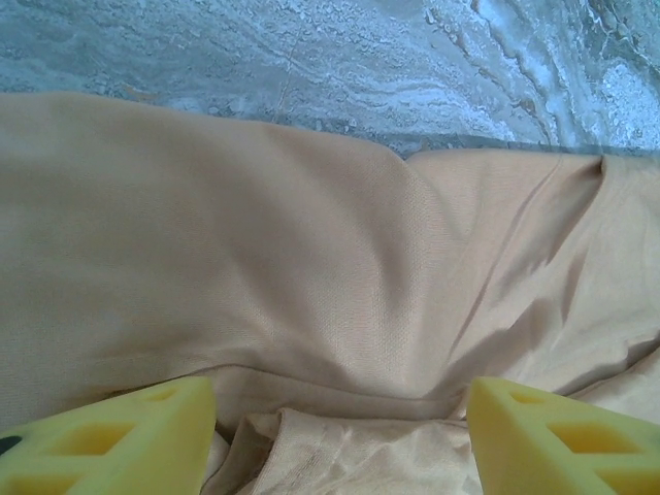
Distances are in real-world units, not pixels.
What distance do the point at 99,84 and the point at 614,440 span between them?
14.7 centimetres

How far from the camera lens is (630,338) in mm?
213

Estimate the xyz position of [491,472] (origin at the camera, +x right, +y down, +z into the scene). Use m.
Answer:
(0.032, 0.046, 0.081)

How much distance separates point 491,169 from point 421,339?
7.8 cm

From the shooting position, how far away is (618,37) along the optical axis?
21.0cm

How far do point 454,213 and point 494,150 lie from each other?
40 millimetres

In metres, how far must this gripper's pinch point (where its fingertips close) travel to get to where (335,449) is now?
0.04

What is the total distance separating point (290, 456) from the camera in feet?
0.38

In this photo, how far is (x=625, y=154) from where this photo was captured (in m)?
0.22

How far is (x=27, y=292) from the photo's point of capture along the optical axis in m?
0.11

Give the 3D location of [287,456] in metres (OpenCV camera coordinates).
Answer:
(-0.014, 0.059, 0.115)

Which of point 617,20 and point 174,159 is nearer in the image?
point 174,159

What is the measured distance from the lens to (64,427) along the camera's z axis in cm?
6.8

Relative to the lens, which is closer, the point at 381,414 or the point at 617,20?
the point at 381,414

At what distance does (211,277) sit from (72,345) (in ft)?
0.13

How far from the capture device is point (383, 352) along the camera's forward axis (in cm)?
14.0

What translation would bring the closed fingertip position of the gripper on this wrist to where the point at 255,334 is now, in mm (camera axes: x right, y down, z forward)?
(-26, -8, 34)

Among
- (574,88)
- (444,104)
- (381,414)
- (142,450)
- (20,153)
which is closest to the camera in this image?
(142,450)

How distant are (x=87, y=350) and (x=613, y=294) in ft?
0.76

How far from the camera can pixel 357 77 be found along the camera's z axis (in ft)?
0.49

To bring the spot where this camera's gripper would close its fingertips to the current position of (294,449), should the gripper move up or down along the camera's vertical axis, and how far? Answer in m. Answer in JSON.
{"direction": "down", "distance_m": 0.023}

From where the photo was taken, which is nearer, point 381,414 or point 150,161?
point 150,161

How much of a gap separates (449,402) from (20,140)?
0.544 feet

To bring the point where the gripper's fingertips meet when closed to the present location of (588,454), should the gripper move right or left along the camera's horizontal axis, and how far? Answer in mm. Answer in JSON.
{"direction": "right", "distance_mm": 37}

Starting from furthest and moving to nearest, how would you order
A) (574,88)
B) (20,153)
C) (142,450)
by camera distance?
1. (574,88)
2. (20,153)
3. (142,450)

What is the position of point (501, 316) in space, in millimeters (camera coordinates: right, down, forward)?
(72, 29, 174)

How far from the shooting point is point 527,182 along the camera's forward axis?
179 millimetres
